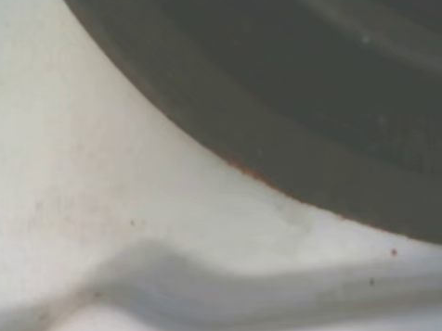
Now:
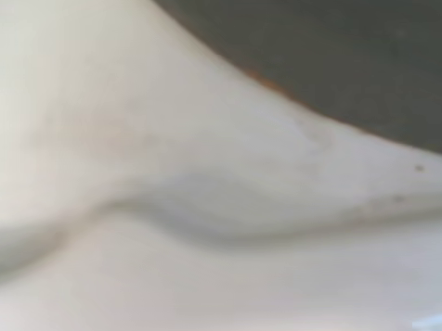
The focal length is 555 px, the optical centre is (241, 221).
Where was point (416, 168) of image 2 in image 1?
[390, 252]
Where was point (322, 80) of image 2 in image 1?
[302, 169]
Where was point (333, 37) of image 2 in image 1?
[313, 128]
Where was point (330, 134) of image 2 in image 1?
[308, 219]
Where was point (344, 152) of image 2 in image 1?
[321, 236]
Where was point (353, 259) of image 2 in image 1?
out of view
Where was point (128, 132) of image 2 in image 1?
[114, 217]
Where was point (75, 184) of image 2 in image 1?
[62, 267]
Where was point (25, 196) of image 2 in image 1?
[14, 278]
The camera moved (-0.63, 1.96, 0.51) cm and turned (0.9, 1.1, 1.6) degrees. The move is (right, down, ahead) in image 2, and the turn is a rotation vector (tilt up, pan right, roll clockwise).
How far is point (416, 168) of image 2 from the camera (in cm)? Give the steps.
Match in image 1: (390, 252)
Lens distortion: small
Without the rotation = (390, 252) rotated by (-0.9, -1.1, -1.6) degrees = (380, 257)
Shift in y = 257 − 168 = 89 px
Pixels from centre = 257 − 221 = 36 px
Depth = (focal length × move down − pixels from centre × move ahead) / shift = (555 × 1.96 − 36 × 0.51) / 89 = (1087.8 − 18.36) / 89 = 1069.44 / 89 = 12.0 cm
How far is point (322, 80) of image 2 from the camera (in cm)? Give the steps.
Match in image 1: (302, 169)
Lens distortion: small
Without the rotation = (302, 169) rotated by (-0.9, -1.1, -1.6) degrees = (290, 176)
Shift in y = 176 − 80 = 96 px
Pixels from centre = 176 − 221 = -45 px
Depth = (focal length × move down − pixels from centre × move ahead) / shift = (555 × 1.96 − (-45) × 0.51) / 96 = (1087.8 − (-22.95)) / 96 = 1110.75 / 96 = 11.6 cm
